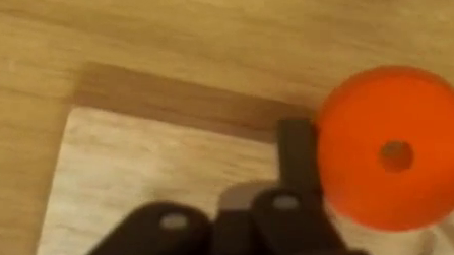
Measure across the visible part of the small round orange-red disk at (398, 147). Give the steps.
Real size ~ 3.5 cm
Edge pixels: (397, 67), (401, 230)
Apparent size = sqrt((401 - 397)**2 + (230 - 67)**2) = 163 px
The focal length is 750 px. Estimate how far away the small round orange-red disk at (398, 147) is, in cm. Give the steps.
Distance = focal length * real size / apparent size = 750 * 3.5 / 163 = 16.1 cm
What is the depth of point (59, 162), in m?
0.182
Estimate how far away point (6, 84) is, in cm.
18.5
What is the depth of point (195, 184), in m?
0.191
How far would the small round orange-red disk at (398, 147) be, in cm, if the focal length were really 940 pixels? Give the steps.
Distance = focal length * real size / apparent size = 940 * 3.5 / 163 = 20.2 cm
